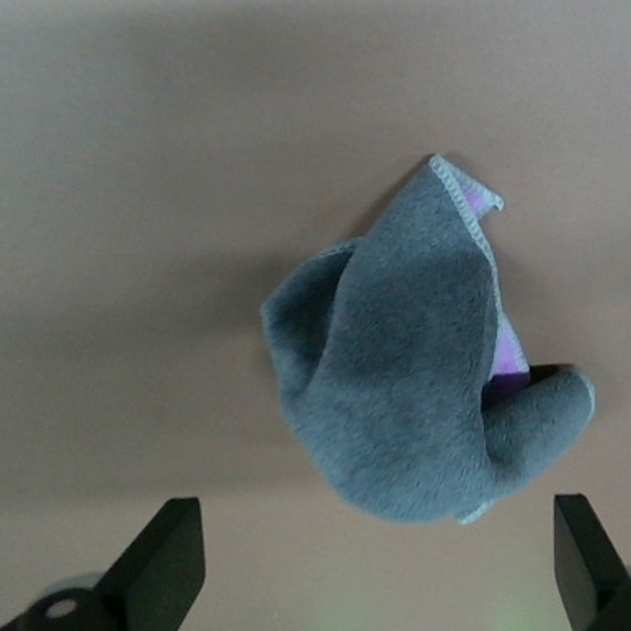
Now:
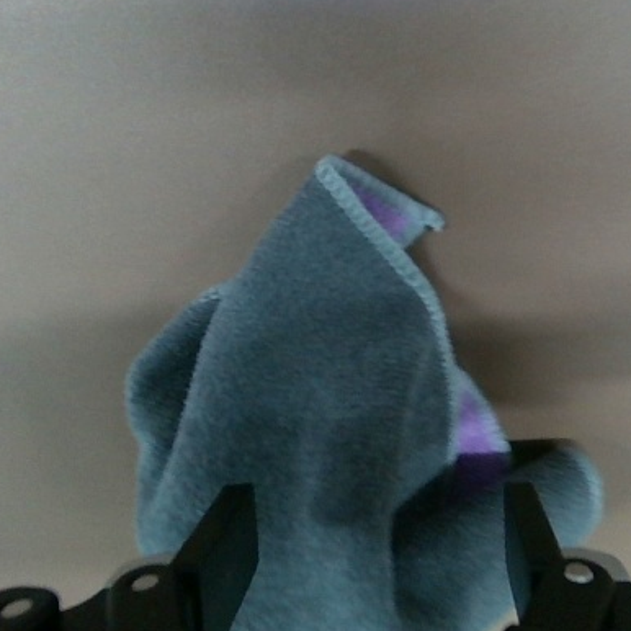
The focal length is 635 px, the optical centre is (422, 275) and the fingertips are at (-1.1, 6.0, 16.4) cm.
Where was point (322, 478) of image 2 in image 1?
[434, 370]
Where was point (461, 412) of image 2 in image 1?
[500, 342]
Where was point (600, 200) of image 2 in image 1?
[606, 188]
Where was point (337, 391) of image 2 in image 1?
[441, 314]
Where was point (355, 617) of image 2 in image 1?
[463, 454]
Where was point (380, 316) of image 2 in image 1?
[462, 266]
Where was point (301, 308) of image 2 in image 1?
[413, 258]
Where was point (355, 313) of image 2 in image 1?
[446, 263]
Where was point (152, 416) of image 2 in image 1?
[293, 337]
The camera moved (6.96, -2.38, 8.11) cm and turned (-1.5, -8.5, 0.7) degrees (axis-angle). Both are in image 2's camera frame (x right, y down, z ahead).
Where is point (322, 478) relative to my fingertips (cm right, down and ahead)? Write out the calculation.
Same point in image 1: (434, 370)
Lens distortion: small
Without the rotation = (434, 370) rotated by (1.5, 8.5, -0.7) degrees = (530, 354)
Parallax in x = 530 - 322 = 208 px
Pixels from centre = 530 - 422 = 108 px
Depth = (focal length * move right - pixels from centre * move ahead) / parallax = (635 * 6.96 - 108 * 8.11) / 208 = (4419.6 - 875.88) / 208 = 3543.72 / 208 = 17.0 cm
Right of the camera = (x - centre x) * depth / focal length = (322 - 422) * 17.0 / 635 = -2.7 cm
Down from the camera = (y - centre y) * depth / focal length = (478 - 275) * 17.0 / 635 = 5.4 cm
Offset = (right, down, depth) - fingertips = (-2.7, 5.4, 17.0) - (-1.1, 6.0, 16.4) = (-1.6, -0.6, 0.6) cm
Between the fingers? maybe
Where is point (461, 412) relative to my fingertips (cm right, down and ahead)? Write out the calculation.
Same point in image 1: (500, 342)
Lens distortion: small
Without the rotation = (500, 342) rotated by (1.5, 8.5, -0.7) degrees = (599, 325)
Parallax in x = 599 - 461 = 138 px
Pixels from centre = 599 - 422 = 177 px
Depth = (focal length * move right - pixels from centre * move ahead) / parallax = (635 * 6.96 - 177 * 8.11) / 138 = (4419.6 - 1435.47) / 138 = 2984.13 / 138 = 21.6 cm
Right of the camera = (x - centre x) * depth / focal length = (461 - 422) * 21.6 / 635 = 1.3 cm
Down from the camera = (y - centre y) * depth / focal length = (412 - 275) * 21.6 / 635 = 4.7 cm
Offset = (right, down, depth) - fingertips = (1.3, 4.7, 21.6) - (-1.1, 6.0, 16.4) = (2.4, -1.3, 5.2) cm
Between the fingers? no
